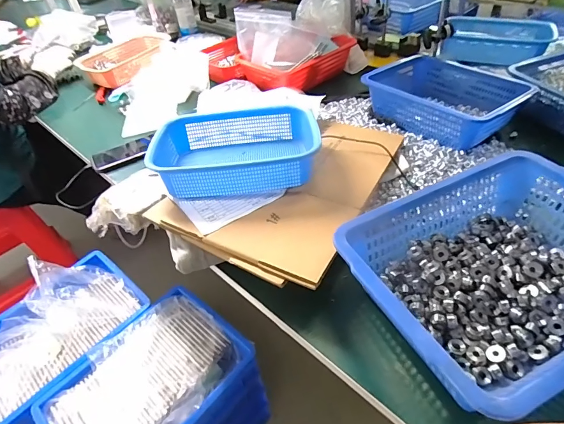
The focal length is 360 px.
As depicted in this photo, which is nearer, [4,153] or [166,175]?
[166,175]

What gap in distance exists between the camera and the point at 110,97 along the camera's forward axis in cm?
108.1

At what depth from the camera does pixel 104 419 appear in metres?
0.772

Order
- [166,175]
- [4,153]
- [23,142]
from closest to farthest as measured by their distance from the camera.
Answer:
[166,175], [4,153], [23,142]

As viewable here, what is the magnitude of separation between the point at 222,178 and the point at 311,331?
0.278 meters

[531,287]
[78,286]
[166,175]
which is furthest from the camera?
[78,286]

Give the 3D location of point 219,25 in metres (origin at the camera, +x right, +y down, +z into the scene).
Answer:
(-0.250, -0.743, 1.444)

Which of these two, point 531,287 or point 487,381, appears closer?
point 487,381

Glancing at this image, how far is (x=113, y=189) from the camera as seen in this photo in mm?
690

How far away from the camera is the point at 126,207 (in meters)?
0.666

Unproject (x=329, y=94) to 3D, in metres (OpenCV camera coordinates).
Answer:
(0.151, -0.373, 1.149)

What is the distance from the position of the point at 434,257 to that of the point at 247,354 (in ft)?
1.602

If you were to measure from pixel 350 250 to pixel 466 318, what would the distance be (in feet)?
0.567

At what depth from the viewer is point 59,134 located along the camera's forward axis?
3.155 ft

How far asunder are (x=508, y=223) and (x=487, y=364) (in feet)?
0.824

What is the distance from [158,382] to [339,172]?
0.613 meters

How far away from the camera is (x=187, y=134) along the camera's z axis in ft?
2.358

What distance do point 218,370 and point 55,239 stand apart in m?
0.952

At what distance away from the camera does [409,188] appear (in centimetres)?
66.3

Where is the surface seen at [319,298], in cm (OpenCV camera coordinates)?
(5.5, 12.8, 53.6)

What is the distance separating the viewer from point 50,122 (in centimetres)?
102.1

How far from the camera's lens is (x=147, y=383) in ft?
2.657
